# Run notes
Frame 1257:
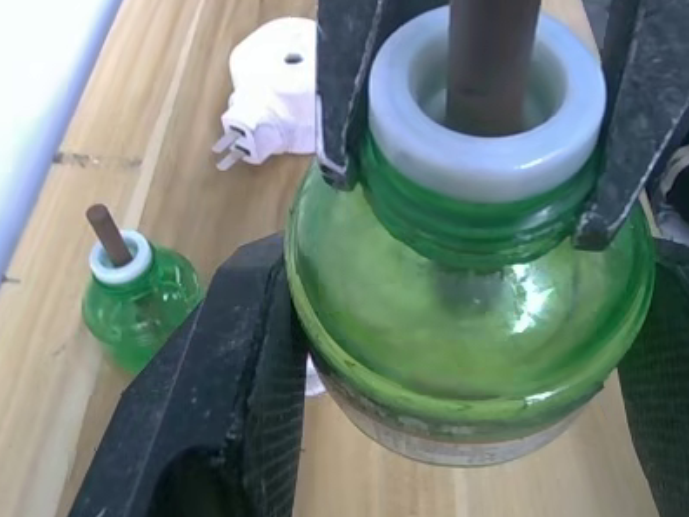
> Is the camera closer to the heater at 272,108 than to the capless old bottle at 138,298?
no
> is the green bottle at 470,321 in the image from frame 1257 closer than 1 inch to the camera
no
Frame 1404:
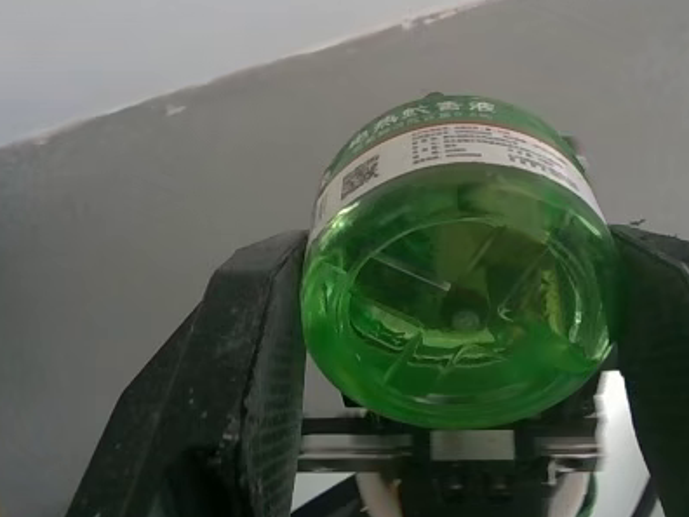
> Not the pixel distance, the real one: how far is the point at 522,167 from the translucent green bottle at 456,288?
approximately 0.7 inches
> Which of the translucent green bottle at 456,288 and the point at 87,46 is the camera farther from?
the point at 87,46
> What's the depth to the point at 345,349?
approximately 3.8 inches
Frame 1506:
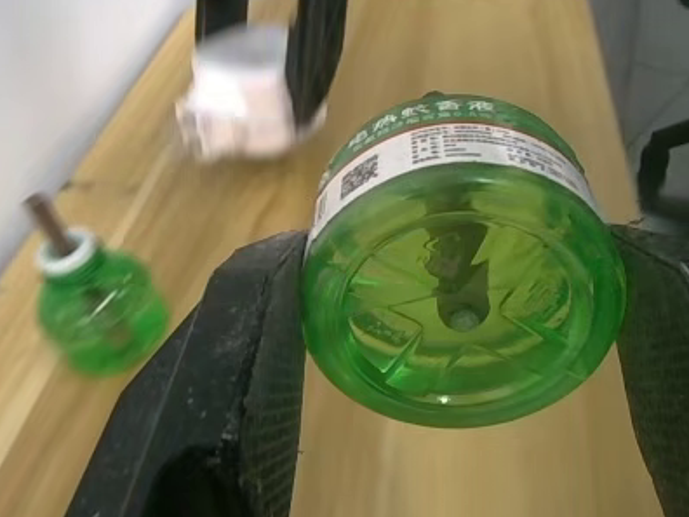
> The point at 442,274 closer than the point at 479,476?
yes
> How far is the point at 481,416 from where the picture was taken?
approximately 3.9 inches
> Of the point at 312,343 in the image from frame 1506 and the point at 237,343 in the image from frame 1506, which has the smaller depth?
the point at 237,343 in the image from frame 1506
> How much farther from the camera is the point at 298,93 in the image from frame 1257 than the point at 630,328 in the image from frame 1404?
8.8 inches
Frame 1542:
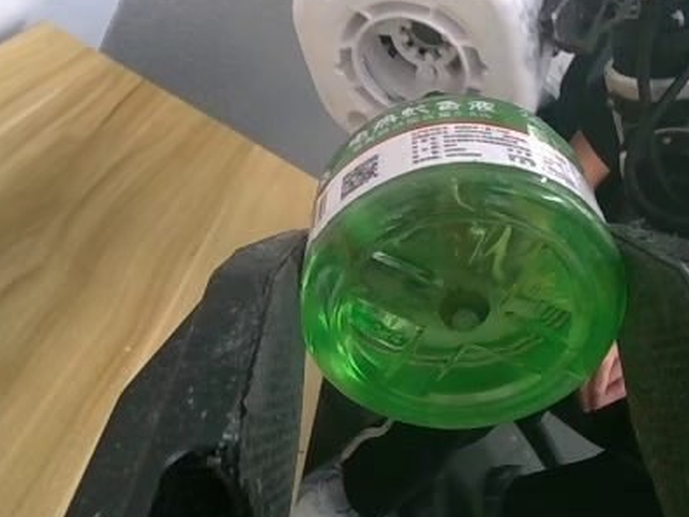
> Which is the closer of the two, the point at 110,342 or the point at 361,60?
the point at 361,60
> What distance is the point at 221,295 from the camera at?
approximately 3.1 inches
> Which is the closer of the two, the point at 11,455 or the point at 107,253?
the point at 11,455
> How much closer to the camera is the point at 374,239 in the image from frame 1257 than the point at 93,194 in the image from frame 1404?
23.6 inches
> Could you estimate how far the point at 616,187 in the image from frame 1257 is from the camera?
approximately 2.6 inches
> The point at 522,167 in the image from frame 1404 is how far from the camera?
approximately 3.3 inches
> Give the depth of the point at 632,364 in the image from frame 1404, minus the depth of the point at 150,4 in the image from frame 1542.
-25.0 inches
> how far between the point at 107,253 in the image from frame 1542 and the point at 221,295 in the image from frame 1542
approximately 13.4 inches
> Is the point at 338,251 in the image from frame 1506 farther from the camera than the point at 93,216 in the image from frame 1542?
no
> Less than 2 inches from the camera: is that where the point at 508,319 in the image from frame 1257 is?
no
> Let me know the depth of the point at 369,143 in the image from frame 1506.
approximately 3.7 inches
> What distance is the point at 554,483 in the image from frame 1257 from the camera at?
approximately 9.2 inches
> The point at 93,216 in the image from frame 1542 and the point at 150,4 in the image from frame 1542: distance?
approximately 15.7 inches
